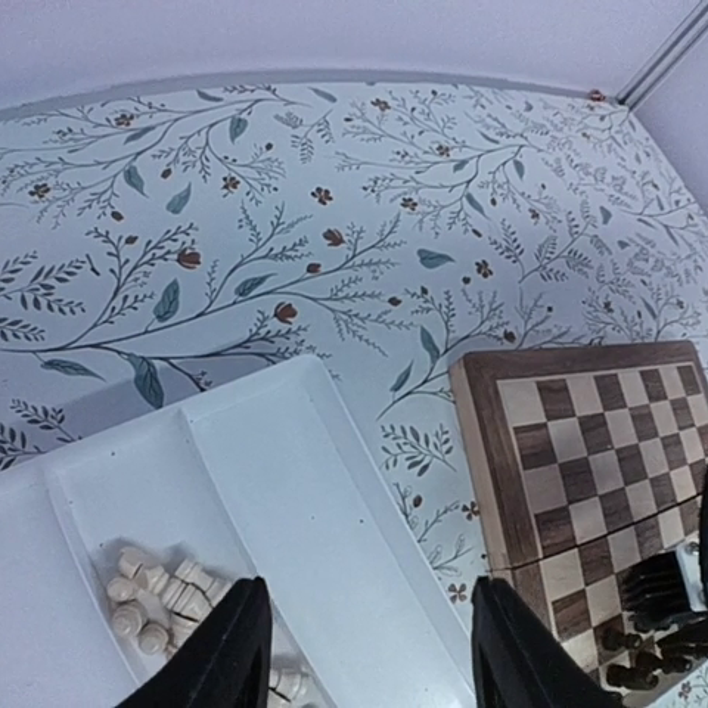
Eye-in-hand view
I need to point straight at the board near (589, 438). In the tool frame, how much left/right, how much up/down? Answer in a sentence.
In the tool frame, pointing the fingers straight at the board near (589, 438) calls for a shift of 15.7cm to the right and 11.7cm down.
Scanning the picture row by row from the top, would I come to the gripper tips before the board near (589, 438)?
No.
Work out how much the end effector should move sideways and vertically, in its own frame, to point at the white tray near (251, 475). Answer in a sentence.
Aligning the claw with the white tray near (251, 475) in the gripper's frame takes 6.7cm to the left and 9.2cm down.
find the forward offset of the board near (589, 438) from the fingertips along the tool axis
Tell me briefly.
The board near (589, 438): 21.4cm.
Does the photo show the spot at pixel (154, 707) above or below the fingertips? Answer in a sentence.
The spot at pixel (154, 707) appears below the fingertips in the photo.
